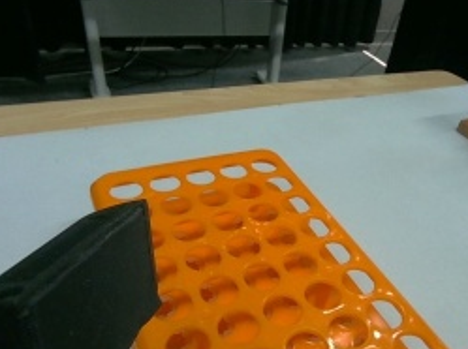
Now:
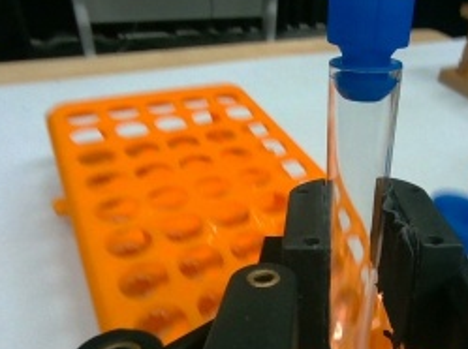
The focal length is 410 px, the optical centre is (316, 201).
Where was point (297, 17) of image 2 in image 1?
[303, 36]
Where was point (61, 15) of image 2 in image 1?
[69, 27]
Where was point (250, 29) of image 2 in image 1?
[256, 46]
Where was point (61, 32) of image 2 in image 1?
[68, 43]
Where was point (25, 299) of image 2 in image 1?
out of view
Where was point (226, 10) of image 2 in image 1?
[234, 28]
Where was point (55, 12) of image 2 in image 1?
[64, 23]
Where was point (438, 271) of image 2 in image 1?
out of view
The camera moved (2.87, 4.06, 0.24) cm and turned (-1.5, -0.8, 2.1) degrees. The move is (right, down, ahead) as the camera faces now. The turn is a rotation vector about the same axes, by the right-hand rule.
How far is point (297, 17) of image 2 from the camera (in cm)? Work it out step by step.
In image 1: (303, 36)
Lens distortion: small
With the camera's turn undone = (303, 36) rotated by (1.5, 0.8, -2.1) degrees = (302, 24)
Disparity in y = 24 - 17 = 7 px, too small to triangulate
Depth ≈ 241.5 cm
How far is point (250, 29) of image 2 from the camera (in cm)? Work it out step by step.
In image 1: (256, 46)
Lens distortion: small
With the camera's turn undone = (256, 46) rotated by (1.5, 0.8, -2.1) degrees = (255, 36)
Disparity in y = 36 - 29 = 7 px, too small to triangulate
Depth ≈ 226.6 cm
